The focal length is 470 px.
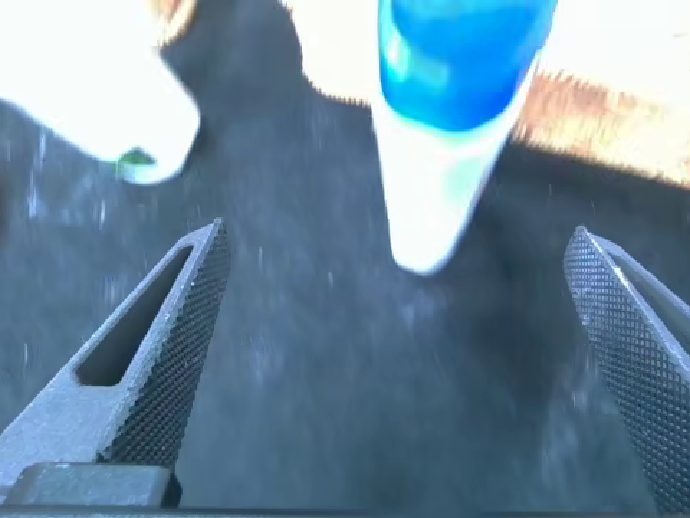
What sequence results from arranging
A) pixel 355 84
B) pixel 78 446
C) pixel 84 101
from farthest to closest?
pixel 355 84
pixel 84 101
pixel 78 446

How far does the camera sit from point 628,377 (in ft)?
0.311

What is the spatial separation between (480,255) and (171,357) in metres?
0.177

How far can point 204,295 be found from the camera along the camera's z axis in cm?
11.1

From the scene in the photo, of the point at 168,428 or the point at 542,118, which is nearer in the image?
the point at 168,428

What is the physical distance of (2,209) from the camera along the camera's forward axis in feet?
0.910

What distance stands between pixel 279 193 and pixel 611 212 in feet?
0.566

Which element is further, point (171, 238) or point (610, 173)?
point (171, 238)

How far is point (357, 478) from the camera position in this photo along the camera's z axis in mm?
219

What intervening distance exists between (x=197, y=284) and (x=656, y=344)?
0.096 m

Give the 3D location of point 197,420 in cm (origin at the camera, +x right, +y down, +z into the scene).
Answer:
(-7.4, 8.1, 23.5)

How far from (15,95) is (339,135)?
0.146 meters

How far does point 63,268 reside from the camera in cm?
26.4

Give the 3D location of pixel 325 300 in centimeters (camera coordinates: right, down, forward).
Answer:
(-1.0, 2.1, 24.0)

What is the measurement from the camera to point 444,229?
0.170 metres

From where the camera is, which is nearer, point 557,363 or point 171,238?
point 557,363

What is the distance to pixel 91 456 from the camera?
6.7cm

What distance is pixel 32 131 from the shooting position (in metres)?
0.286

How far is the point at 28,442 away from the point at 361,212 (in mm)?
194

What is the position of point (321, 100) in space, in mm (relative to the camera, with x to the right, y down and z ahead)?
(-13, -90, 265)

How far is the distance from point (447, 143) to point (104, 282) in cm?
22.3

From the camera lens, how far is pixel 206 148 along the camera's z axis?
26.8 cm

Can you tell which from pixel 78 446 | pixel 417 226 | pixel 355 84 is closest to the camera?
pixel 78 446
